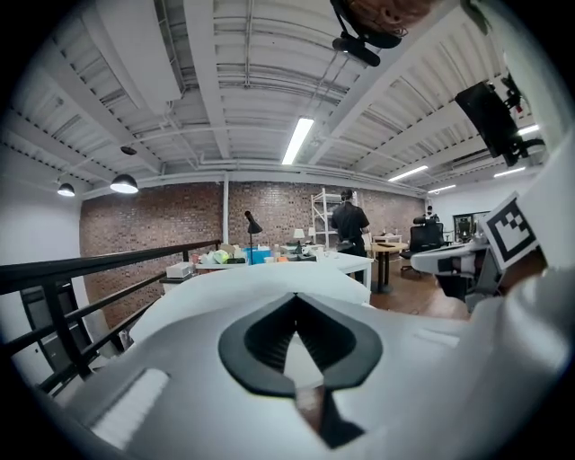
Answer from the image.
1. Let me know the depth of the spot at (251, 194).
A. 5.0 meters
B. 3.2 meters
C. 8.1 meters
B
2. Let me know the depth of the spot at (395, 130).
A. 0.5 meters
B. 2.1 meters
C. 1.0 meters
B
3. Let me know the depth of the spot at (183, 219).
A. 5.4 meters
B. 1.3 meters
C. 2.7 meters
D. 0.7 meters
C
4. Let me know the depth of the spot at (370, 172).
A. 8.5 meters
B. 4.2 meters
B
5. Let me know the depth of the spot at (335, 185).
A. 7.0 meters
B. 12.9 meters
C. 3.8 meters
C
